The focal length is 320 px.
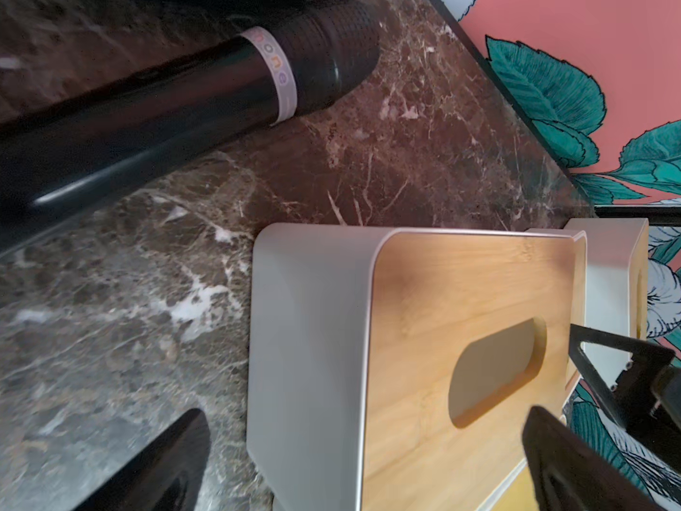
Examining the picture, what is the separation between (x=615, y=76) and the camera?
0.32 m

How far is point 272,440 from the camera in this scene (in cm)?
15.9

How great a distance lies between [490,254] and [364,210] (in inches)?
3.90

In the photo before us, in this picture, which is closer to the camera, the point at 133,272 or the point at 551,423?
the point at 551,423

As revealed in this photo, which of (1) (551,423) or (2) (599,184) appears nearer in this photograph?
(1) (551,423)

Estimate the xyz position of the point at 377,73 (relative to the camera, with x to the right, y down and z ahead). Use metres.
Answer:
(0.027, -0.120, 0.221)

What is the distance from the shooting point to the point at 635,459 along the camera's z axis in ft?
1.86

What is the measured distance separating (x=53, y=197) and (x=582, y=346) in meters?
0.32

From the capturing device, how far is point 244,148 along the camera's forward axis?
0.559 feet

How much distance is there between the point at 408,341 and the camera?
11.7cm

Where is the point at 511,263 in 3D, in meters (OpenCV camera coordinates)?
(0.089, 0.004, 0.161)

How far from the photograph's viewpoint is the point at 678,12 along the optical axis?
24.3 cm

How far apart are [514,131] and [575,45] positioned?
3.54 inches

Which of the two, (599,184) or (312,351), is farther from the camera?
(599,184)

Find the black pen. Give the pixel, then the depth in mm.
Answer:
[149,126], 117 mm

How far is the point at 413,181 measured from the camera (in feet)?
0.83

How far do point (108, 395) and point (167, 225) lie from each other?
7.2cm

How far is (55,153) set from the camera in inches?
4.11
